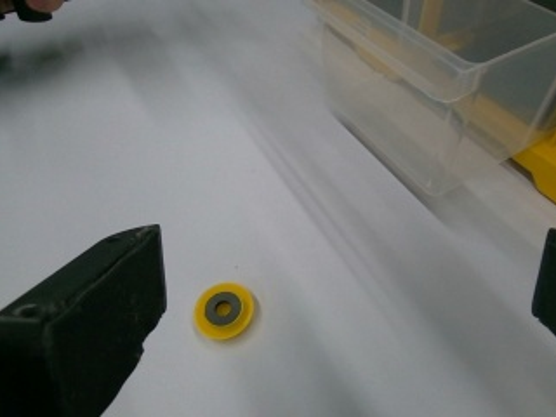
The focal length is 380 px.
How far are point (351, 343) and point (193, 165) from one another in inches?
6.21

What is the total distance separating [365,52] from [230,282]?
140mm

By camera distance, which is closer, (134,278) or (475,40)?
(134,278)

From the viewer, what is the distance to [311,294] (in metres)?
0.20

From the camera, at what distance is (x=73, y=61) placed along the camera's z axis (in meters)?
0.37

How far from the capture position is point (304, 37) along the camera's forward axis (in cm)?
36.2

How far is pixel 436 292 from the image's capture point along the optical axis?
0.19 meters

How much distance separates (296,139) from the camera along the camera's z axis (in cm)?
27.1

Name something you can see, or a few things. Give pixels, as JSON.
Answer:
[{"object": "ring", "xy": [225, 310]}]

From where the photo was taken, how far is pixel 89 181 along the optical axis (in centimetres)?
26.7

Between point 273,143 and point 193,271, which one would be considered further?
point 273,143

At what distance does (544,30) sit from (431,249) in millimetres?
120

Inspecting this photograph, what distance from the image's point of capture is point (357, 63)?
0.677 feet

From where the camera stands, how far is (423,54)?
0.478ft

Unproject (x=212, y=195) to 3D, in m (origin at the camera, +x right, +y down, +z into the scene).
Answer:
(-0.041, -0.008, 0.246)

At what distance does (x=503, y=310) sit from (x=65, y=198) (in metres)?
0.27

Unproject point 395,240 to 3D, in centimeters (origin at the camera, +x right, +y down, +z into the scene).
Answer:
(6.7, 1.8, 21.0)

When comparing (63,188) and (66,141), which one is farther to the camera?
(66,141)
